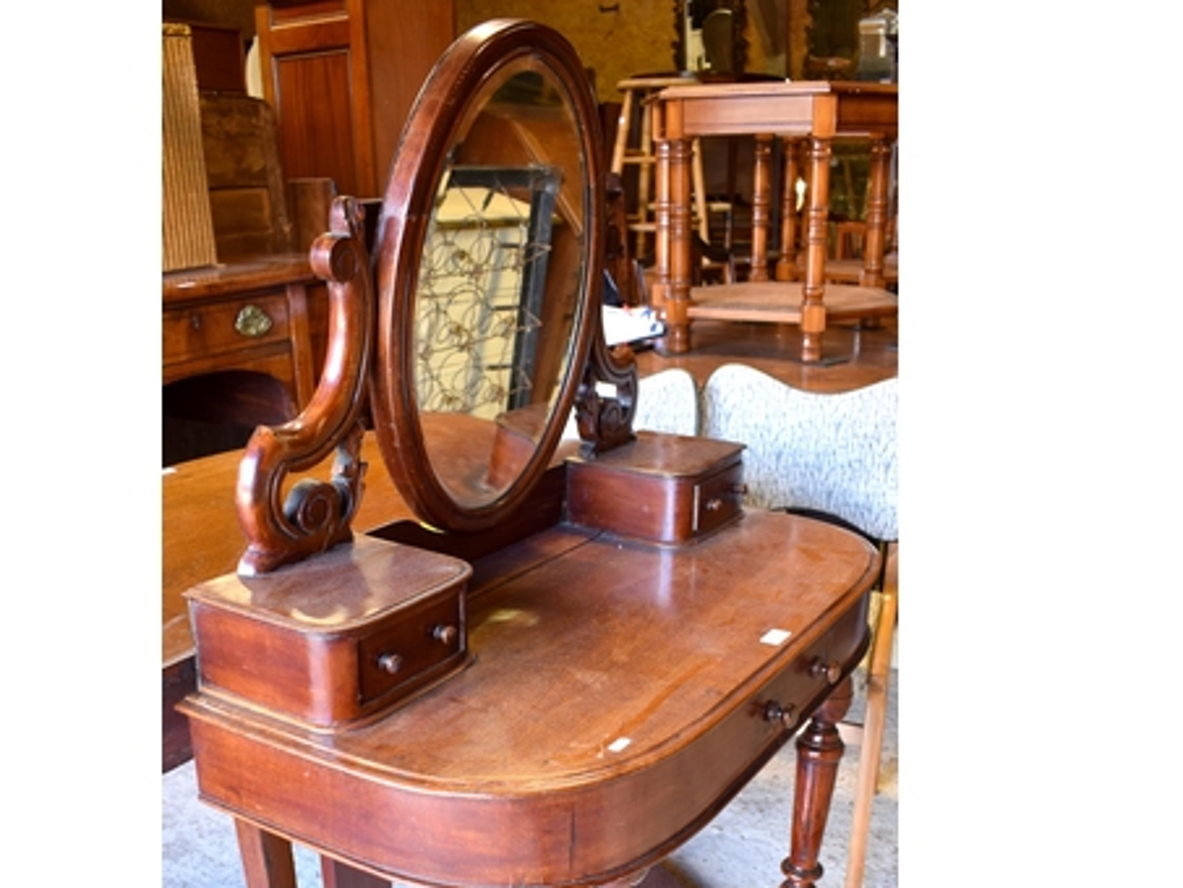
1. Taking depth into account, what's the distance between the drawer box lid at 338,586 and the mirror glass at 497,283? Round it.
Approximately 0.5 metres.
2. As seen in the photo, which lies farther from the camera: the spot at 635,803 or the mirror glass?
It would be the mirror glass.
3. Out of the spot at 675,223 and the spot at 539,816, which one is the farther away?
The more distant is the spot at 675,223.
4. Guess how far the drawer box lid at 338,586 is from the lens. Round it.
It's 1.9 metres away.
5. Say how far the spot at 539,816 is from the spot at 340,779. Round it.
It's about 0.2 metres.
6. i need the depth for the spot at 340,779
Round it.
That's 1.8 metres.
